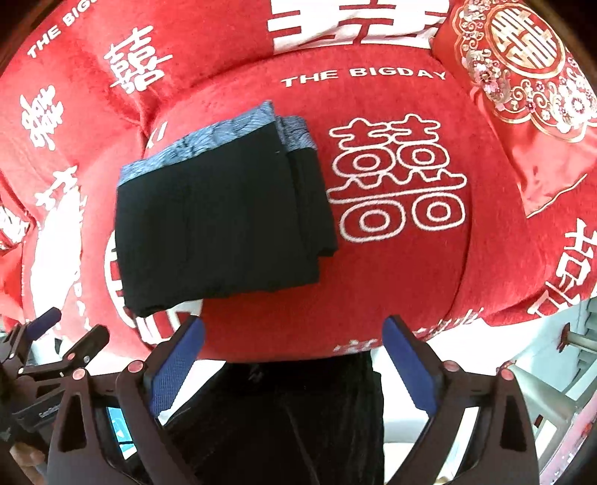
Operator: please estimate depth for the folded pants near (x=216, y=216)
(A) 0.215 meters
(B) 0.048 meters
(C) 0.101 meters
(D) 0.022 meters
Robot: A
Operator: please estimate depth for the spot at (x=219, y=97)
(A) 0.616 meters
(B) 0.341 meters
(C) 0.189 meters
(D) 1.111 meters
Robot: B
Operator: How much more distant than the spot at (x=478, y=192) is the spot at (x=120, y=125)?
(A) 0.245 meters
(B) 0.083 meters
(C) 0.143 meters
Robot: C
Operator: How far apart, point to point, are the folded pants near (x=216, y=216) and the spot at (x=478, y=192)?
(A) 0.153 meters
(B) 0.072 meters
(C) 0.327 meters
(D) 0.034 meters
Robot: C
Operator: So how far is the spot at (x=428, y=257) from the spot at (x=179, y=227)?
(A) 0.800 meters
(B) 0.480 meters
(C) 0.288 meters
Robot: C
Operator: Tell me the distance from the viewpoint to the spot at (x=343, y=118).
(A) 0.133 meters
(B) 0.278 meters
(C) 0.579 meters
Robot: B
